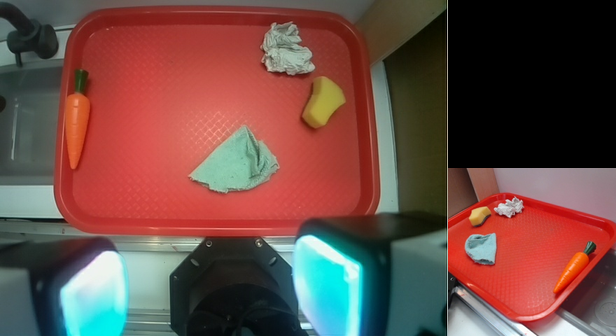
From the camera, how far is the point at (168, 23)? Somewhere near 31.6 cm.
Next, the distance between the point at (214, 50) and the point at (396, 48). Around 23.0 cm.
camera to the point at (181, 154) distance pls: Its depth is about 30.0 cm.
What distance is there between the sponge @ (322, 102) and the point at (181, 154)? Around 18.8 cm.
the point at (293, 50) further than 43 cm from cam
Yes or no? No
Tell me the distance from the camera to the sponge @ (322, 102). Approximately 27.9 cm.
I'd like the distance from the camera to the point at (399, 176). The depth is 30.2 cm.
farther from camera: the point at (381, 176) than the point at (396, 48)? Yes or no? Yes
